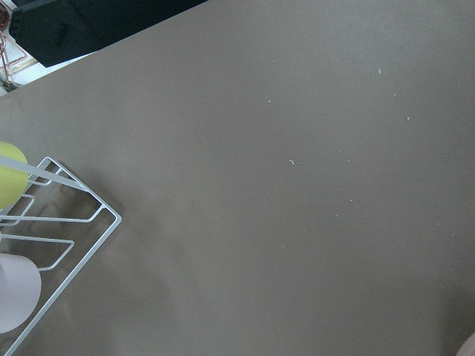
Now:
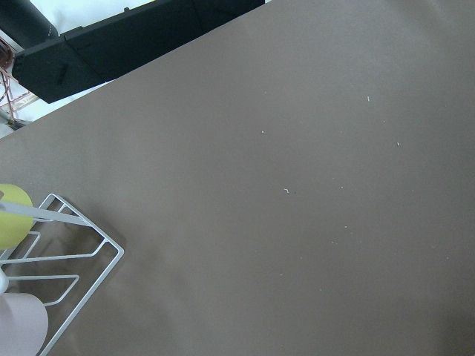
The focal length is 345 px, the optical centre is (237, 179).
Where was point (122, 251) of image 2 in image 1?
[119, 218]
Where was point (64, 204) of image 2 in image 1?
[61, 168]
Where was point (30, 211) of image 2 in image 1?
[27, 168]
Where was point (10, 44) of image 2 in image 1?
[8, 5]
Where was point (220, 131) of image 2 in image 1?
[225, 99]
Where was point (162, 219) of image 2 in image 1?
[162, 187]
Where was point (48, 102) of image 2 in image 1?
[46, 66]
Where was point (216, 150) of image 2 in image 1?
[220, 119]
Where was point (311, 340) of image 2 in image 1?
[311, 313]
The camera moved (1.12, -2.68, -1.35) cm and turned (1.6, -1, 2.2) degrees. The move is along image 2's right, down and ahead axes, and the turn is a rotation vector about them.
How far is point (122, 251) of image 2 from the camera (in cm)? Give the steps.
In image 1: (119, 218)
Lens distortion: small
With the camera's turn undone = (119, 218) rotated by (-1.6, 1, -2.2) degrees = (127, 232)
Parallax in y = 232 − 251 = -19 px
Pixels from centre = 232 − 179 = 53 px
Depth = (focal length × move down − pixels from centre × move ahead) / parallax = (345 × (-2.68) − 53 × (-1.35)) / (-19) = (-924.6 − (-71.55)) / (-19) = -853.05 / (-19) = 44.9 cm
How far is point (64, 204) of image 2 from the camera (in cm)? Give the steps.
In image 1: (61, 168)
Lens distortion: small
With the camera's turn undone = (61, 168) rotated by (-1.6, 1, -2.2) degrees = (68, 184)
Parallax in y = 184 − 204 = -20 px
Pixels from centre = 184 − 179 = 5 px
Depth = (focal length × move down − pixels from centre × move ahead) / parallax = (345 × (-2.68) − 5 × (-1.35)) / (-20) = (-924.6 − (-6.75)) / (-20) = -917.85 / (-20) = 45.9 cm
